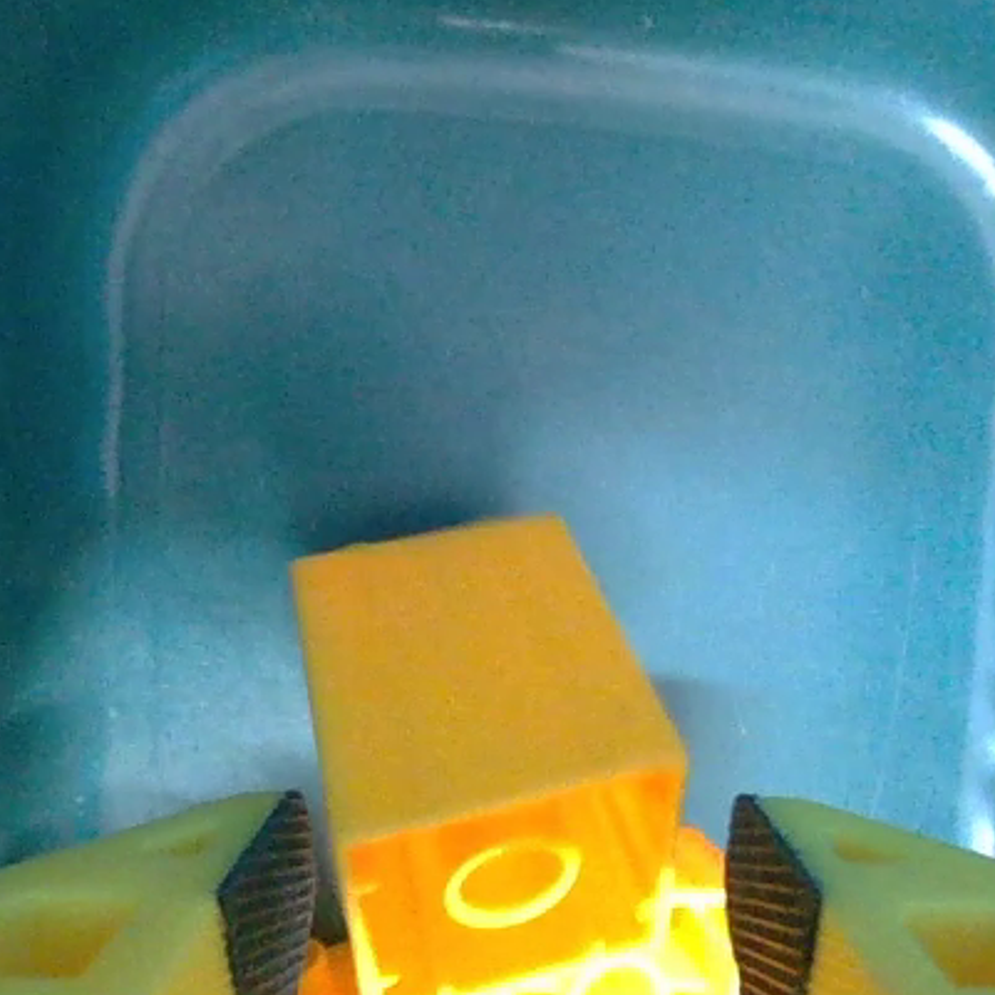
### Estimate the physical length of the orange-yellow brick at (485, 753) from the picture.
1.8 in

